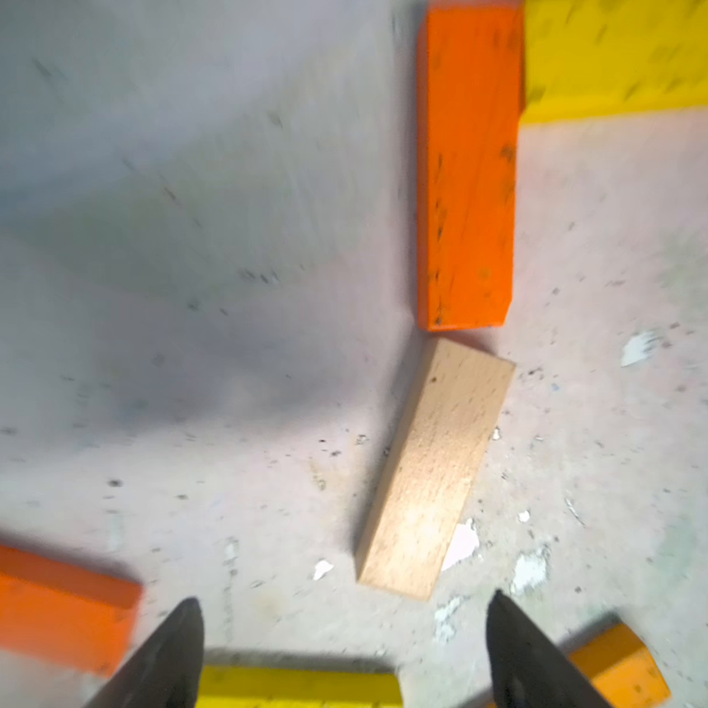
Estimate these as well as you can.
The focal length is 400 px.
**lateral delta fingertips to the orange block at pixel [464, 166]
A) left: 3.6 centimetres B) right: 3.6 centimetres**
B

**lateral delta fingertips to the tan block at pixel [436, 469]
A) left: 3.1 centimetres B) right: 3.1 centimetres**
B

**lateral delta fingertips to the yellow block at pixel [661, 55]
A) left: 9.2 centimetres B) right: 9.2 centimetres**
B

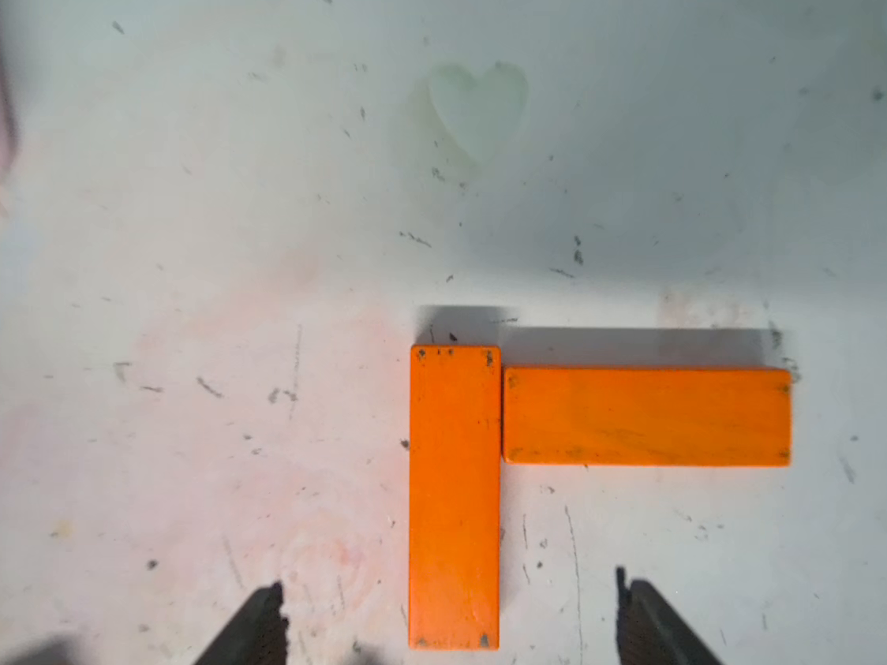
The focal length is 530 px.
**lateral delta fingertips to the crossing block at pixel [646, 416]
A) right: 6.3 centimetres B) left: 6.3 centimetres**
A

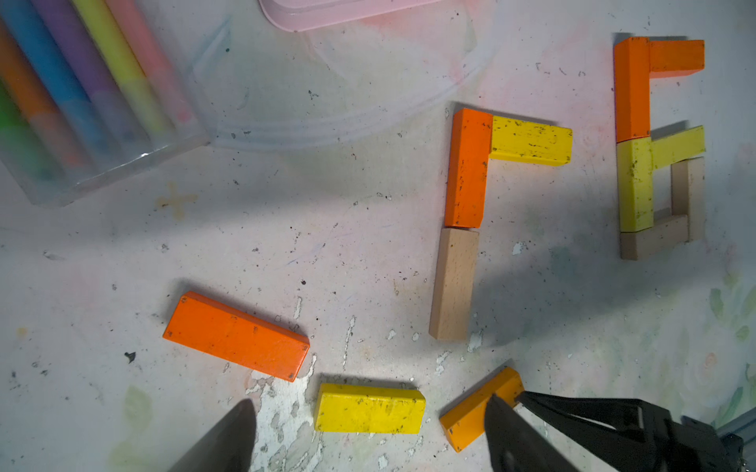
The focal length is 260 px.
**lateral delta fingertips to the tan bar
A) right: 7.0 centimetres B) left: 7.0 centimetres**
A

